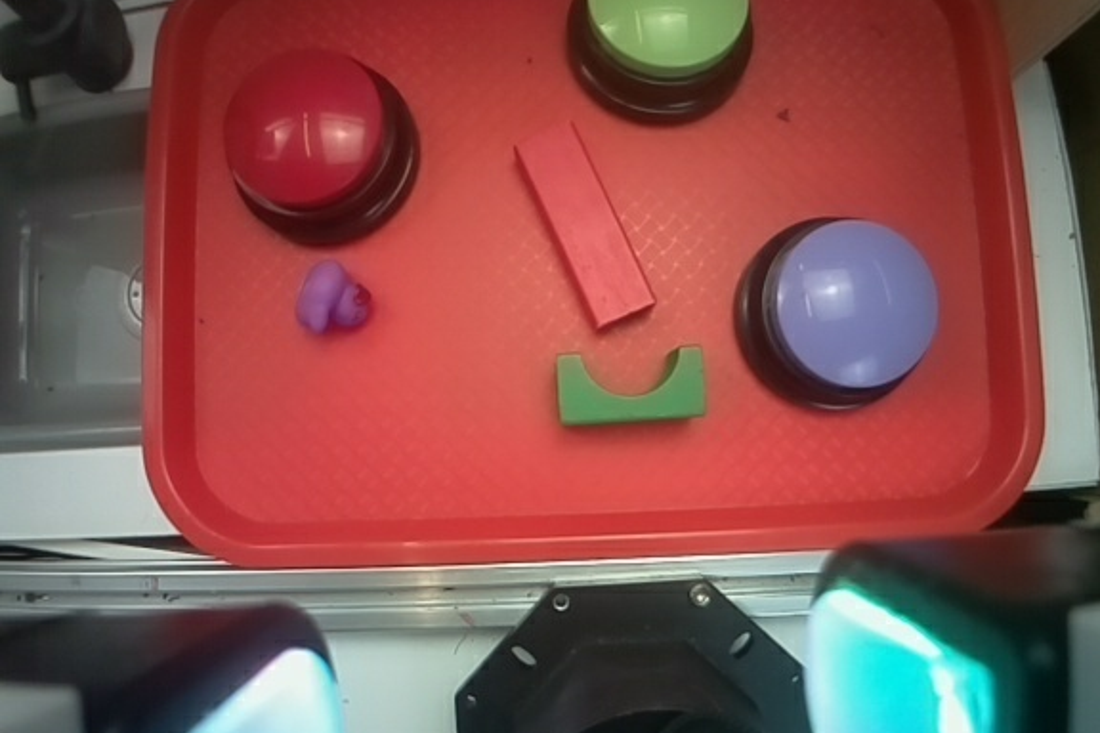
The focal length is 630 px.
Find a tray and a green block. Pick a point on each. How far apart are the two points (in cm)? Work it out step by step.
Tray: at (193, 489), depth ≈ 27.5 cm
Green block: at (633, 409), depth ≈ 25.9 cm
Offset across the image ≈ 19.8 cm
Depth offset = 27.5 - 25.9 = 1.6 cm
Straight-line distance = sqrt(offset across the image^2 + depth offset^2) = sqrt(19.8^2 + 1.6^2) = 19.9 cm
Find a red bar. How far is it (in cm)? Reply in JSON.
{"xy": [583, 220], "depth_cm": 27.7}
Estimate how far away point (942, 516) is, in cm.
27.7
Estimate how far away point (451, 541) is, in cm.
27.4
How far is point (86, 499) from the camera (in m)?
0.280
